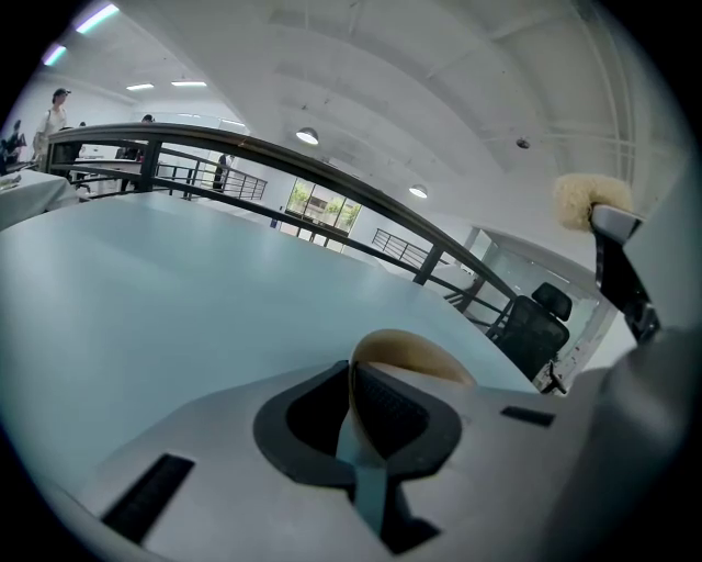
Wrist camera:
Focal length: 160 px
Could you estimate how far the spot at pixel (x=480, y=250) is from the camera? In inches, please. 180.2 inches
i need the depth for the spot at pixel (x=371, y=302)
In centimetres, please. 37.1 centimetres
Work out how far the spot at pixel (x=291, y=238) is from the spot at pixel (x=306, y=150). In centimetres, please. 698.9 centimetres
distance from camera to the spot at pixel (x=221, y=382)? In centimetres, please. 10.6 centimetres
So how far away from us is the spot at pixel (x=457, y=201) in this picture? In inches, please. 170.0 inches
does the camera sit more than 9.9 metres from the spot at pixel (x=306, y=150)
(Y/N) N
